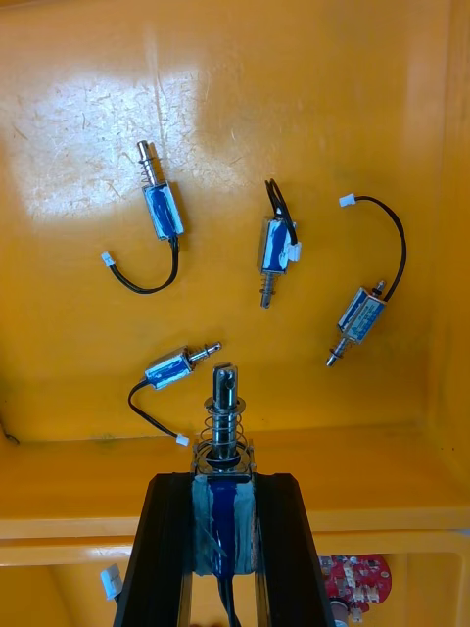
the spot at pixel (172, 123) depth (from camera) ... 20.8 centimeters.
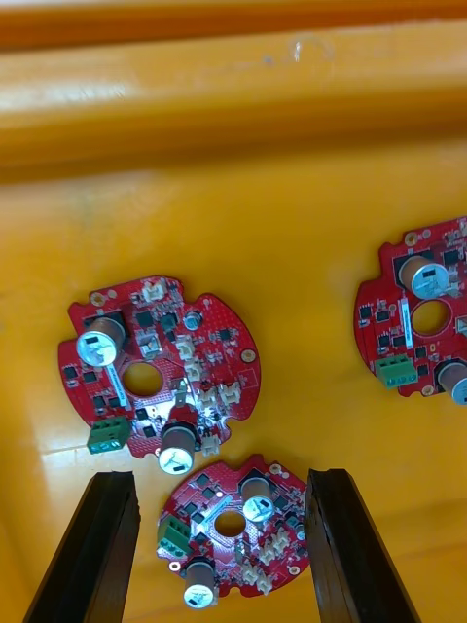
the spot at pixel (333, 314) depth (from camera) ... 18.7 centimeters.
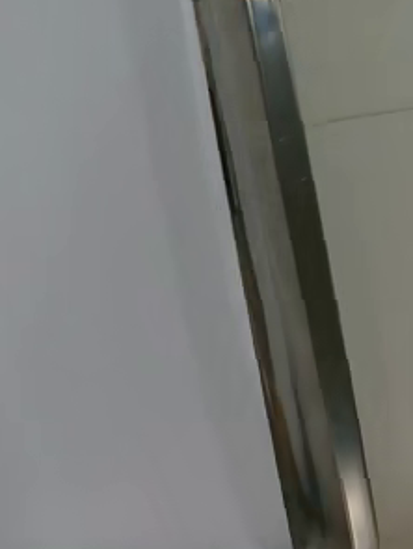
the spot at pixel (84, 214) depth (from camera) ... 26.3 centimeters.
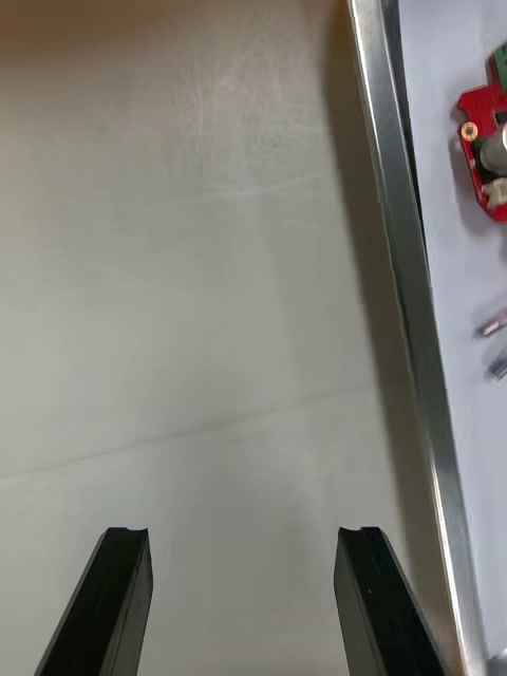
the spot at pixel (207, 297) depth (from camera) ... 17.4 centimeters.
